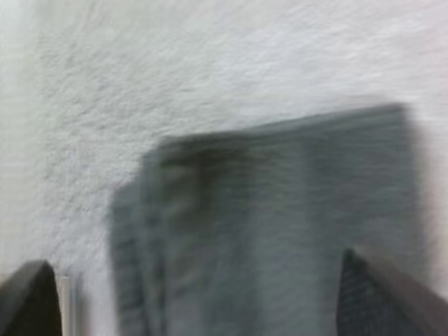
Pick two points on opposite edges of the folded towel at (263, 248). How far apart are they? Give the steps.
Physical span ~ 14.5 cm
Edge pixels: (110, 274), (428, 222)
Apparent span = sqrt((428 - 110)**2 + (274 - 222)**2) = 322 px
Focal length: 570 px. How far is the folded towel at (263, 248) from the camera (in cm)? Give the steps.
Depth = focal length * physical span / apparent span = 570 * 14.5 / 322 = 25.7 cm
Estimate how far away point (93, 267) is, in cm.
28.0
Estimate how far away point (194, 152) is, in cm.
27.1
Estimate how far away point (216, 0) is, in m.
0.27
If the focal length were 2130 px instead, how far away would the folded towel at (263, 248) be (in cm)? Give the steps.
Depth = focal length * physical span / apparent span = 2130 * 14.5 / 322 = 95.9 cm
